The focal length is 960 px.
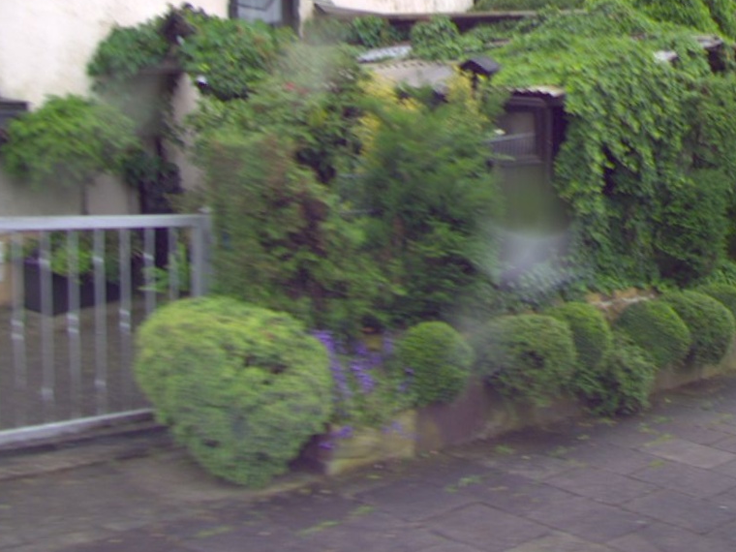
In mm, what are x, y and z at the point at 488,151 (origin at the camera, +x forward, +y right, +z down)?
(5958, 756, -752)

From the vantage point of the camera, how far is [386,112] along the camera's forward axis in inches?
218

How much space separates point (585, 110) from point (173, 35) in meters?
3.60

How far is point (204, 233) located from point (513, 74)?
269cm

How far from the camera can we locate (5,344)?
6.70 meters

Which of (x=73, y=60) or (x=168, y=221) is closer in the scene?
(x=168, y=221)

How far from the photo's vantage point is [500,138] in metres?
6.12

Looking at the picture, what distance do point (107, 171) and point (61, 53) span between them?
1.02 metres

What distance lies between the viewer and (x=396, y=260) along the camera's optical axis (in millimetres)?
5249

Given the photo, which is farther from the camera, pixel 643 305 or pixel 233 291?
pixel 643 305

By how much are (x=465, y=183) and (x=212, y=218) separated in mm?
1721

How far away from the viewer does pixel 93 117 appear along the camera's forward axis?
23.6ft

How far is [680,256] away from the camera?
23.0 ft

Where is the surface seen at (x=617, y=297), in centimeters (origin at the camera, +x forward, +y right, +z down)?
(675, 176, 14)

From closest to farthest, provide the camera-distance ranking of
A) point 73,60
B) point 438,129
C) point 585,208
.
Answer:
point 438,129, point 585,208, point 73,60

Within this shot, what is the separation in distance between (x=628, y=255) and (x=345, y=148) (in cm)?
257

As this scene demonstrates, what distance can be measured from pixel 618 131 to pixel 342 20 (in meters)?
4.65

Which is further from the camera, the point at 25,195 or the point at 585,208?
the point at 25,195

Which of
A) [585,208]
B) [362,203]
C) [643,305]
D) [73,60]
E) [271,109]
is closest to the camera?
[362,203]

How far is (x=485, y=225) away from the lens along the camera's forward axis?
5.29 metres

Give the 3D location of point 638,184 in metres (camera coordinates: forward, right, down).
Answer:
(7.20, 2.05, -0.67)

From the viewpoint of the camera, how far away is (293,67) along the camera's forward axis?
7849mm

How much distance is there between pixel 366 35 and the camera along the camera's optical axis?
1047 centimetres
